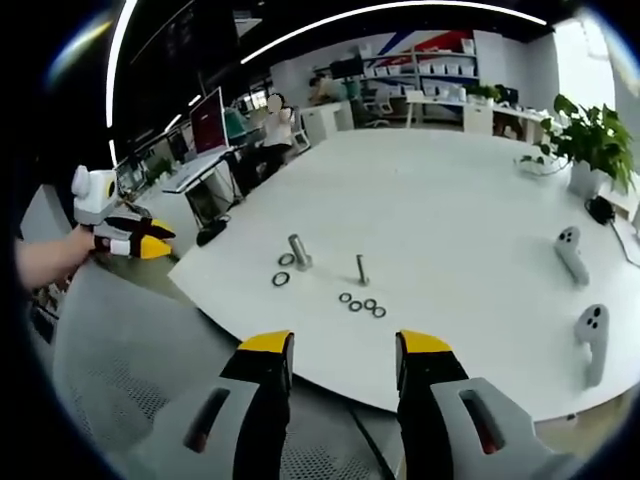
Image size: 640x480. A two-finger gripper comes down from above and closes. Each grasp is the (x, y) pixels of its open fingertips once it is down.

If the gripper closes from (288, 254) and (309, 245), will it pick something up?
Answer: Yes

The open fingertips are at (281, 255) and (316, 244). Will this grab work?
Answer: Yes

